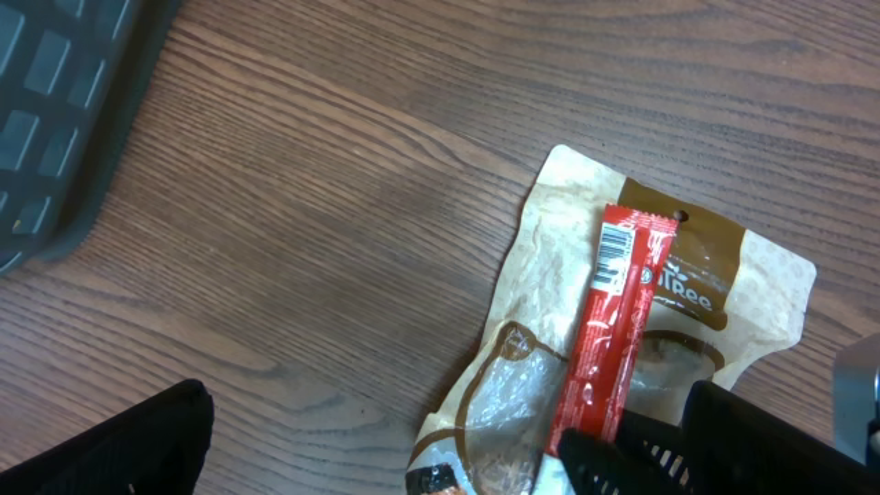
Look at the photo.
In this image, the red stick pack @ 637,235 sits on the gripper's right.
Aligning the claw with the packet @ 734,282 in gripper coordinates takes 15.2cm to the right and 4.4cm down.
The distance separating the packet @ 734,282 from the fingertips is 20.3cm.
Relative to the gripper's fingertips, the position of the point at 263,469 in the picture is lower.
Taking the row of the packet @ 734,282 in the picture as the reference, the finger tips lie below it.
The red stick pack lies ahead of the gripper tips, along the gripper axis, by 12.6cm.
